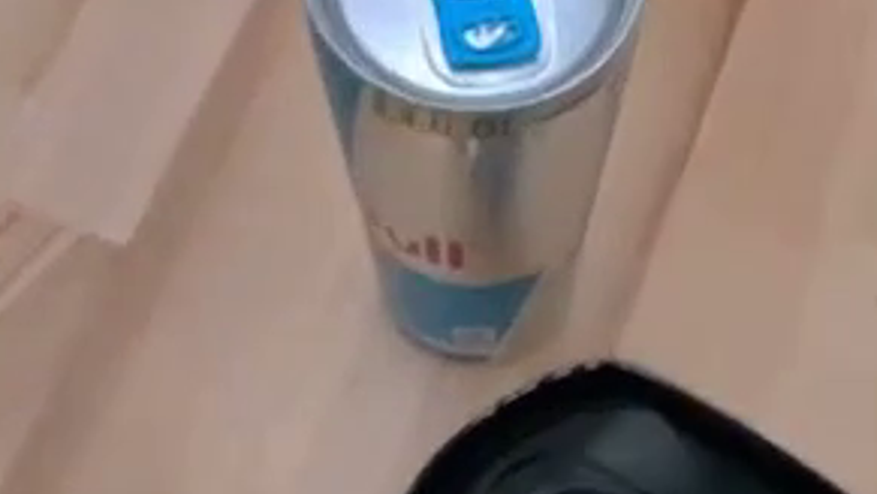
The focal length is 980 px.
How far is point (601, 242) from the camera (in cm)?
27.9
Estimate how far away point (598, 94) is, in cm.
14.9
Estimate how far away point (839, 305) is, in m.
0.279
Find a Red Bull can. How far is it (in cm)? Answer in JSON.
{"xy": [471, 85], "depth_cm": 14.0}
